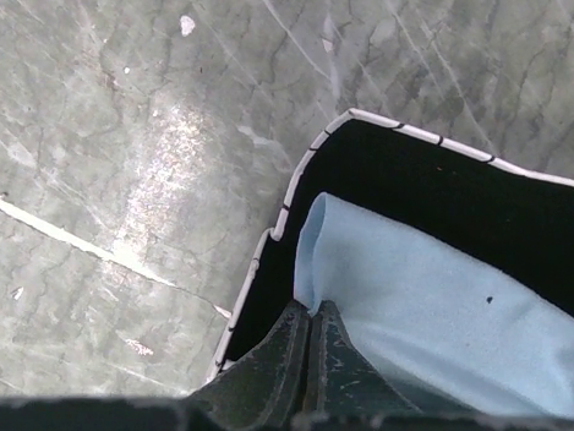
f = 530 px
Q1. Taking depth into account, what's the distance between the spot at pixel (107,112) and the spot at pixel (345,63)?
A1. 6 cm

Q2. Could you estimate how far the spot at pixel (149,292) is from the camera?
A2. 17 cm

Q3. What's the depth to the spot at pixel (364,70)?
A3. 14 cm

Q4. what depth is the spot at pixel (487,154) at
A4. 15 cm

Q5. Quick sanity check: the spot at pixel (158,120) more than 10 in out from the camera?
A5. No

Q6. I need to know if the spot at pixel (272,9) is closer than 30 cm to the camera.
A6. Yes

